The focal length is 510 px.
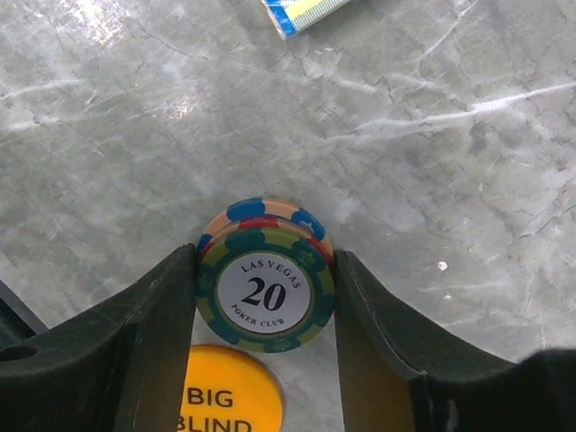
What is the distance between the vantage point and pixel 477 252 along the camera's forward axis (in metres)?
0.15

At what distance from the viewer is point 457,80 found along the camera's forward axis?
0.13m

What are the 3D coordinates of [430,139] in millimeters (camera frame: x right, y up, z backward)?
(38, 21, -138)

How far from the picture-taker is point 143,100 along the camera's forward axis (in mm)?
137

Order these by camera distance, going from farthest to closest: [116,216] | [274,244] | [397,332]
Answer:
1. [116,216]
2. [274,244]
3. [397,332]

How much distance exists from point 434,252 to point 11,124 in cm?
12.7

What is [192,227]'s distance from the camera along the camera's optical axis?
0.498 ft

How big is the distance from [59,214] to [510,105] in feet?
0.43

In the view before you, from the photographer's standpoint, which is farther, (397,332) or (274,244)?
(274,244)

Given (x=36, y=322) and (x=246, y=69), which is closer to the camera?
(x=246, y=69)

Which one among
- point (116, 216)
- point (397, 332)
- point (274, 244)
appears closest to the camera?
point (397, 332)

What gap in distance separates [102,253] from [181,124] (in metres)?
0.05

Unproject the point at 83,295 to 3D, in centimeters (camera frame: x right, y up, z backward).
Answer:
(-6.5, -2.5, -16.4)

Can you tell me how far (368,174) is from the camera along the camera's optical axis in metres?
0.14

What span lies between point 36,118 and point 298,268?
0.08m

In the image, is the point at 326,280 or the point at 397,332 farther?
the point at 326,280

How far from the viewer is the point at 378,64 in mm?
131

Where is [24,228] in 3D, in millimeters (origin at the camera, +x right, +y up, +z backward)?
(-80, -4, -155)

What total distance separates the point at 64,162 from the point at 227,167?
4.7 centimetres

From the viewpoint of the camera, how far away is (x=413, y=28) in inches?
5.00

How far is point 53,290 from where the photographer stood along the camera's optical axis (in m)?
0.16

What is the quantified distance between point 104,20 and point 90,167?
0.04m

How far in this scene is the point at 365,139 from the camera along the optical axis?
0.14m
